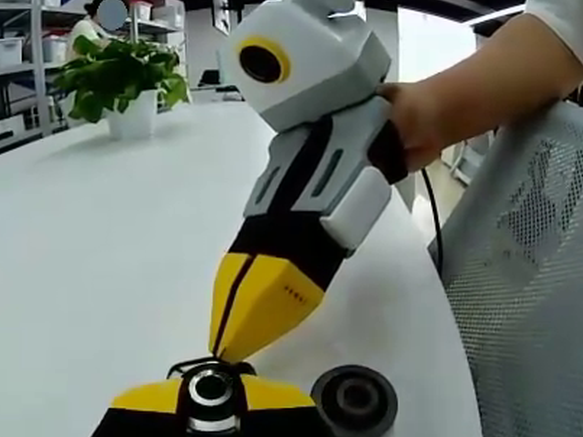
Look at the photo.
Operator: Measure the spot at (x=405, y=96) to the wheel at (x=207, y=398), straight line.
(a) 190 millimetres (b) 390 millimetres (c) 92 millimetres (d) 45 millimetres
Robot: (a)
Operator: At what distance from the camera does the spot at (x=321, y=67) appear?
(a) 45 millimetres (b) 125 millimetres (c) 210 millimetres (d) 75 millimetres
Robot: (b)
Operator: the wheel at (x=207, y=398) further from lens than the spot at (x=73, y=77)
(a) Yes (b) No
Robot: (b)
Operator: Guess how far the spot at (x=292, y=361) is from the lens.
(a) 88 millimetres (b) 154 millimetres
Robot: (b)
